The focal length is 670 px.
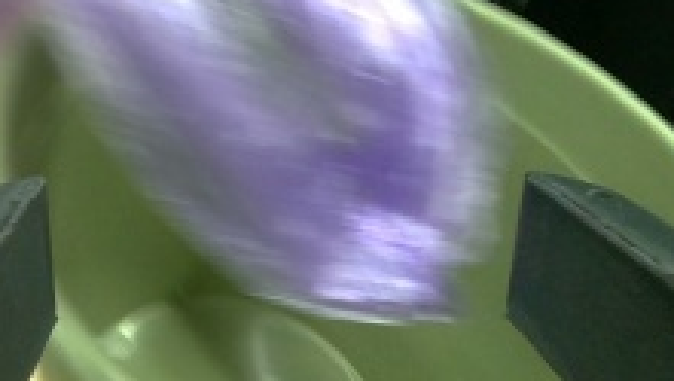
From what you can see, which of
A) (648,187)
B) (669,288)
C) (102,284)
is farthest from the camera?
(102,284)

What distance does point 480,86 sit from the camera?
27.4cm

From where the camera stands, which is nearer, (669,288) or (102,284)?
(669,288)

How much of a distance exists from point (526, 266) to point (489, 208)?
18.1 centimetres

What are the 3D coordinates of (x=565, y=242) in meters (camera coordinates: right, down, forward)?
(0.029, 0.007, 0.093)

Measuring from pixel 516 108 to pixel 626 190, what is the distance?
1.94 inches

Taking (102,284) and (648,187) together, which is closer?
(648,187)

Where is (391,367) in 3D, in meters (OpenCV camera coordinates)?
(0.024, 0.081, 0.317)

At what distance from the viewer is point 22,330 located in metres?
0.08

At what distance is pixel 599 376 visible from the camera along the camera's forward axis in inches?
3.48

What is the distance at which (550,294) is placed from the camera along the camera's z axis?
97mm

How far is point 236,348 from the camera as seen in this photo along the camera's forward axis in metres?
0.32

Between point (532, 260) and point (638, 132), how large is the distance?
0.538 feet

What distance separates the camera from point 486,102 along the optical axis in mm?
275

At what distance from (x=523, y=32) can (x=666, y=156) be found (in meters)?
0.07

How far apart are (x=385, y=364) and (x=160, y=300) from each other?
111 mm

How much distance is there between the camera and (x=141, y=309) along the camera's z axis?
0.31 m

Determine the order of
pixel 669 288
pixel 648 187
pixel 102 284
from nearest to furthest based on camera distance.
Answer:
pixel 669 288, pixel 648 187, pixel 102 284

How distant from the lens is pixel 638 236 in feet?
0.28

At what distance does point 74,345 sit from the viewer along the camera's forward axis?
9.2 centimetres

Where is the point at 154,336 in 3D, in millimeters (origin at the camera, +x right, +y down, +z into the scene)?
(-87, 70, 309)
